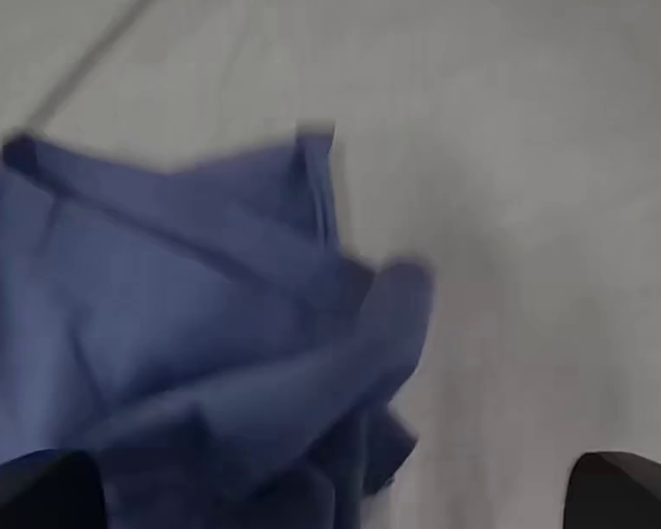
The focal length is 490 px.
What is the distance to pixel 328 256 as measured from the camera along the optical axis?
167mm

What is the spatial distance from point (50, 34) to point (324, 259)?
225mm

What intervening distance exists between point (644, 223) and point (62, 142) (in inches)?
9.69

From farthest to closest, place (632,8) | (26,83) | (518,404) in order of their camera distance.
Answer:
(26,83), (632,8), (518,404)

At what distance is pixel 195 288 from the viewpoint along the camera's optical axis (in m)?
0.164

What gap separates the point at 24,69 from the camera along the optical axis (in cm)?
22.8

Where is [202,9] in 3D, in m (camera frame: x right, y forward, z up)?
(-0.067, 0.224, 0.131)

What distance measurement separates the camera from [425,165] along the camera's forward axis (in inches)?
6.90

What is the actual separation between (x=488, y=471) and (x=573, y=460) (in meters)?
0.028

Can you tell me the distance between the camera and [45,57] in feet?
0.750

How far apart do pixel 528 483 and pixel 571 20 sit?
0.199 m

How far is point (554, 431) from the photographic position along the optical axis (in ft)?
0.457

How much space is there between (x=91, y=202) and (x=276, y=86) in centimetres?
9.2

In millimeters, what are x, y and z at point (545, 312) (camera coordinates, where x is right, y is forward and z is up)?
(71, 152, -17)

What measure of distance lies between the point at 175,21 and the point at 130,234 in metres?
0.124

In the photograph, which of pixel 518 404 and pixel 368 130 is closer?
pixel 518 404

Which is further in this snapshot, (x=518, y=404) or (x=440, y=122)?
(x=440, y=122)

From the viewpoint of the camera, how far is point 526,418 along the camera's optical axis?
14.2 centimetres

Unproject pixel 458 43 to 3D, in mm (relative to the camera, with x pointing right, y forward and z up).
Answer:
(57, 195, 97)

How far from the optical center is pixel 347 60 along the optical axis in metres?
0.199

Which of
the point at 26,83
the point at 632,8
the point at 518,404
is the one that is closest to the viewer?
the point at 518,404

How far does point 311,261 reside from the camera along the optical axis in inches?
6.53

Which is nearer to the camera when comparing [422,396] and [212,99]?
[422,396]
